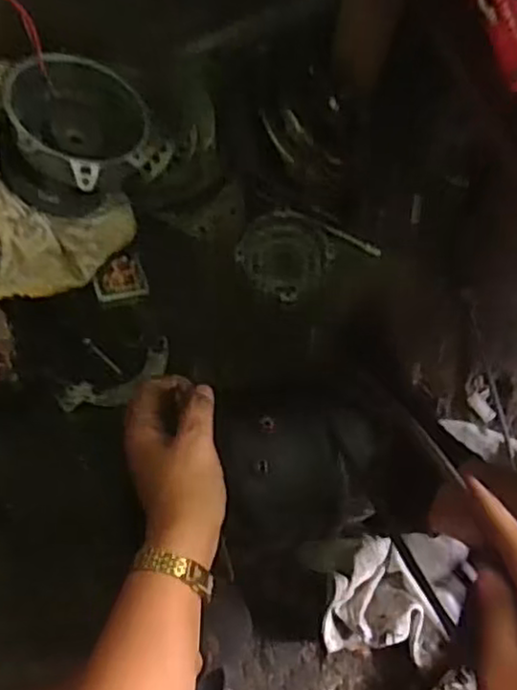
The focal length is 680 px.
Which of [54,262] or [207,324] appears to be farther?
[207,324]

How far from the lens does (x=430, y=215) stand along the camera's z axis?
2.408 feet

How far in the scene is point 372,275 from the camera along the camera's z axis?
72.1 cm

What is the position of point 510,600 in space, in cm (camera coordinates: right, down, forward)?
(12.5, 12.6, 31.6)

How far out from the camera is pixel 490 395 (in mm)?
690

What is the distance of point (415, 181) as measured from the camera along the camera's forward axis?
2.380ft

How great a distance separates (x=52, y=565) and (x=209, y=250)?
0.344 meters

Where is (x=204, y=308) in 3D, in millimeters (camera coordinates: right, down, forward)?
(-52, -33, 698)

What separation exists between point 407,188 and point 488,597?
19.52 inches

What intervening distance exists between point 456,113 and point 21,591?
2.063 ft

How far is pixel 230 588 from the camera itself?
23.26 inches

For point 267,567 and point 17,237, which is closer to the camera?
point 17,237

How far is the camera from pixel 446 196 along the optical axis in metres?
0.726

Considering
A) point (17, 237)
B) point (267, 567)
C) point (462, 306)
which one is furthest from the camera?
point (462, 306)

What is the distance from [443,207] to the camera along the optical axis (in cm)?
73.0

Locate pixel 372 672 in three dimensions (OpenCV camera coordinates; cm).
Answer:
(11.1, 31.7, 61.8)

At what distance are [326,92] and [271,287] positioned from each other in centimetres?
17.9

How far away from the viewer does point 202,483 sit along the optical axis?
42.9 centimetres

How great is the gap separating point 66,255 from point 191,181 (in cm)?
14.5

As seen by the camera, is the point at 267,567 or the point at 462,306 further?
the point at 462,306

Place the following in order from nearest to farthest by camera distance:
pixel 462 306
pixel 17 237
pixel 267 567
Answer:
pixel 17 237, pixel 267 567, pixel 462 306

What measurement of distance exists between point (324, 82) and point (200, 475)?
386 mm

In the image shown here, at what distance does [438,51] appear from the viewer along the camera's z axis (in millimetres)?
677
